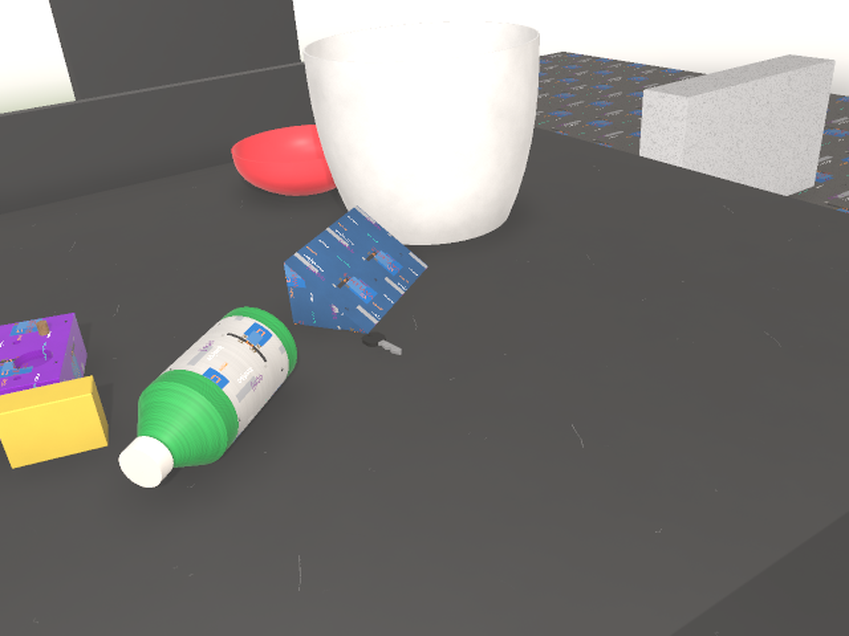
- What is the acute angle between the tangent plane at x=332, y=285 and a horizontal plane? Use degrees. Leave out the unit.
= 39
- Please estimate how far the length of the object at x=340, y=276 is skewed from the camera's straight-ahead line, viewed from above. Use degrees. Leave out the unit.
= 24
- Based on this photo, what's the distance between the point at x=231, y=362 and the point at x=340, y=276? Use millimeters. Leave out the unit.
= 199
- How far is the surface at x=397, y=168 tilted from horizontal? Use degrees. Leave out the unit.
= 81
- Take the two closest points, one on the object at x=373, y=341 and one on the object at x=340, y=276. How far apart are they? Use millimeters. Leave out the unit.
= 6
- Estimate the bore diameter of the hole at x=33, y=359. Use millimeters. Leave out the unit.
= 29
